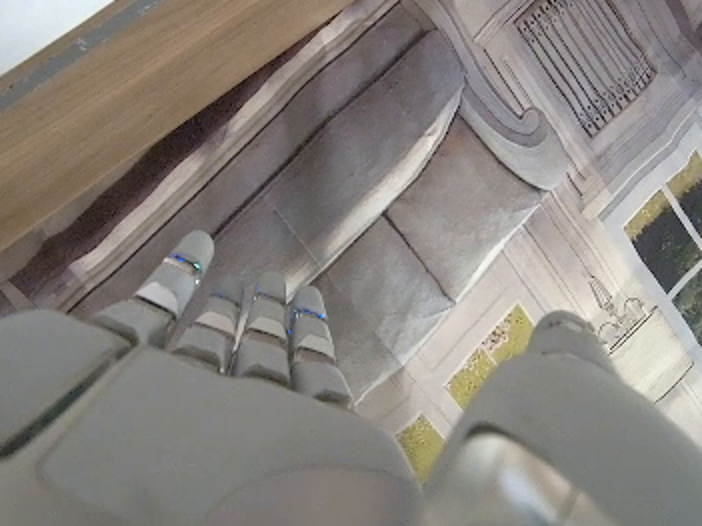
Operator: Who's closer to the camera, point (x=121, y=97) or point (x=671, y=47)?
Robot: Point (x=121, y=97).
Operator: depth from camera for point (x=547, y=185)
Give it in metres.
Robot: Approximately 0.635 m.
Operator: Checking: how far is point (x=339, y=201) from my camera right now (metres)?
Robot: Approximately 0.560 m.
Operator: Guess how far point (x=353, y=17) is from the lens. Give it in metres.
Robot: Approximately 0.568 m.
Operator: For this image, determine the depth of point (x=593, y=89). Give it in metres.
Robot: Approximately 0.642 m.
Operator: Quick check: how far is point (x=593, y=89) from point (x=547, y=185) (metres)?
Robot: Approximately 0.143 m.
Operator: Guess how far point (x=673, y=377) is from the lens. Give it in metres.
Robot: Approximately 0.693 m.
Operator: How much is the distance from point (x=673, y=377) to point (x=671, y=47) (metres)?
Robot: Approximately 0.454 m.
